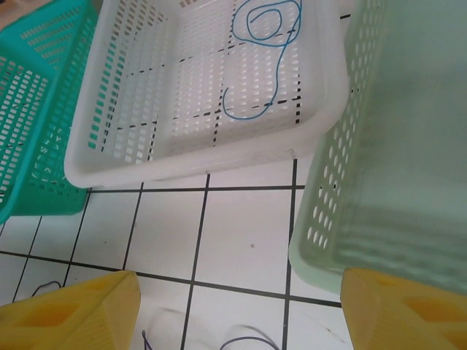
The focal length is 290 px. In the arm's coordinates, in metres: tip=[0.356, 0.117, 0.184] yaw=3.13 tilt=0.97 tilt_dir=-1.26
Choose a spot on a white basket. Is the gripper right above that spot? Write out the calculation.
White basket: pixel (151, 122)
Spot straight below the gripper: (330, 299)
Offset right in the image ≈ -0.189 m
Offset up in the image ≈ 0.218 m
Image right, in the arm's axes = (cos(yaw), sin(yaw)) = (cos(3.13), sin(3.13)) = (-1.000, 0.012)
Image up, in the arm's axes = (-sin(yaw), cos(yaw)) = (-0.012, -1.000)
Move = offset right * image right + offset up * image up = -0.189 * (-1.000, 0.012) + 0.218 * (-0.012, -1.000) = (0.186, -0.220) m
Target = tip + move = (0.356, 0.117) + (0.186, -0.220) = (0.542, -0.103) m
Length of the move = sqrt(0.186^2 + (-0.220)^2) = 0.288 m
Lined up (within 0.02 m)? 0.288 >= 0.02, so no
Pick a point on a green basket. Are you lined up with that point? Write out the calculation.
Green basket: pixel (383, 208)
Spot straight below the gripper: (330, 299)
Offset right in the image ≈ 0.053 m
Offset up in the image ≈ 0.069 m
Image right, in the arm's axes = (cos(yaw), sin(yaw)) = (cos(3.13), sin(3.13)) = (-1.000, 0.012)
Image up, in the arm's axes = (-sin(yaw), cos(yaw)) = (-0.012, -1.000)
Move = offset right * image right + offset up * image up = 0.053 * (-1.000, 0.012) + 0.069 * (-0.012, -1.000) = (-0.054, -0.068) m
Target = tip + move = (0.356, 0.117) + (-0.054, -0.068) = (0.302, 0.049) m
Length of the move = sqrt((-0.054)^2 + (-0.068)^2) = 0.087 m
Lined up (within 0.02 m)? 0.087 >= 0.02, so no
